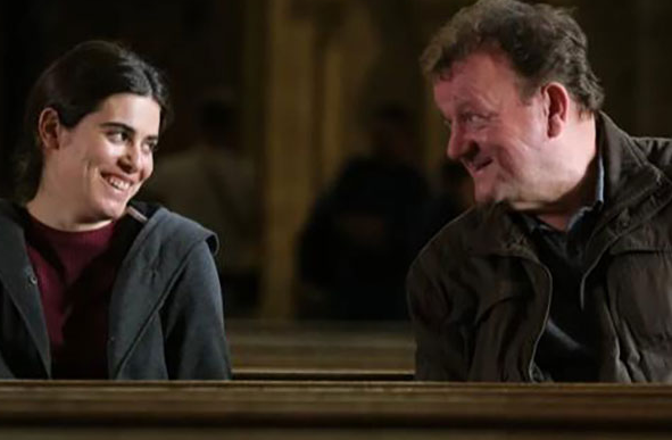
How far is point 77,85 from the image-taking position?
5.85 meters

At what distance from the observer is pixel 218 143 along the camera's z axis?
54.6 ft

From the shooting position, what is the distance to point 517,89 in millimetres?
5771

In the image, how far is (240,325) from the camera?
58.4ft

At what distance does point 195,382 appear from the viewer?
444 centimetres

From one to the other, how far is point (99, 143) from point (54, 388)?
178cm

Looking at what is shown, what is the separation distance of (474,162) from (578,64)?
0.24 metres

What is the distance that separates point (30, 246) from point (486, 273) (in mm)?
762

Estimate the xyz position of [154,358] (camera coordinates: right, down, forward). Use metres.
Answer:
(-0.30, 0.23, 5.69)

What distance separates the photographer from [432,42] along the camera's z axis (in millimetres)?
5825

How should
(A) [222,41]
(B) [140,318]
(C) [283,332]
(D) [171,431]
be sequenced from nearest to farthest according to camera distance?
(D) [171,431] → (B) [140,318] → (C) [283,332] → (A) [222,41]

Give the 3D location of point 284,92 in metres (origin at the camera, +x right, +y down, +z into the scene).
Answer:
(-0.44, -1.08, 29.79)

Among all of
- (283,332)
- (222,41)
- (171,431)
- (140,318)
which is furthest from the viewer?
(222,41)

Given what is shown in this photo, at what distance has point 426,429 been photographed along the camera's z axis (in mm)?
3448

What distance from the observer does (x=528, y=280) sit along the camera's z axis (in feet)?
18.8

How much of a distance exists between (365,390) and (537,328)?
5.27 ft

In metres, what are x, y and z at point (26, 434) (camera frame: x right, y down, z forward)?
(-0.30, 0.21, 3.37)

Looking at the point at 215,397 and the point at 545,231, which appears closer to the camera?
the point at 215,397

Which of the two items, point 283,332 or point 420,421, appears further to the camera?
point 283,332

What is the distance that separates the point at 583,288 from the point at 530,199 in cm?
18

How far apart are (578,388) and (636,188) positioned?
159 centimetres

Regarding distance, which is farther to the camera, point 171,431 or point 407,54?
point 407,54

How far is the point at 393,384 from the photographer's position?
14.5 feet
